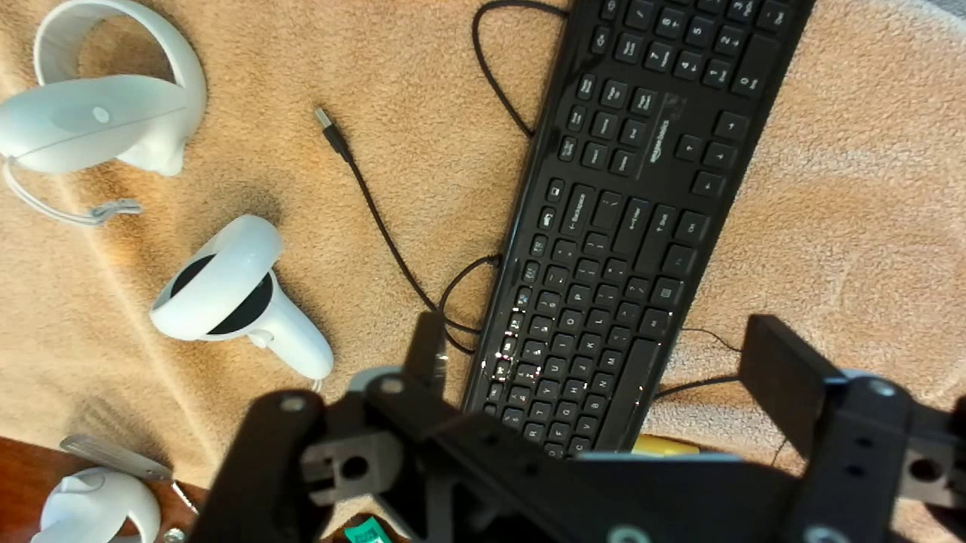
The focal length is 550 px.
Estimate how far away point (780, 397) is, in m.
0.139
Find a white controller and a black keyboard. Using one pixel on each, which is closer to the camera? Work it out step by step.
White controller: at (218, 293), depth ≈ 32.3 cm
Black keyboard: at (619, 218), depth ≈ 36.0 cm
Comparison: 32.3 < 36.0
Closer: white controller
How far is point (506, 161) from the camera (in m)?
0.367
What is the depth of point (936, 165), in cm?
36.5
